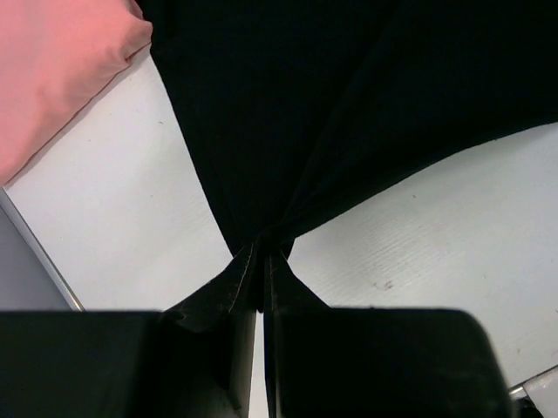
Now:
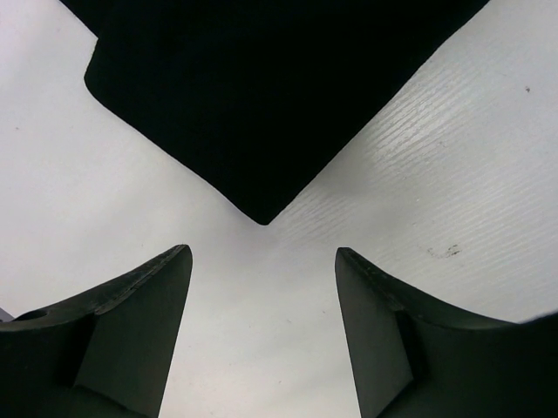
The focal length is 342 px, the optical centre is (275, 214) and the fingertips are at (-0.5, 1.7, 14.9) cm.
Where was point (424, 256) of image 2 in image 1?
[371, 288]
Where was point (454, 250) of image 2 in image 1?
[389, 285]
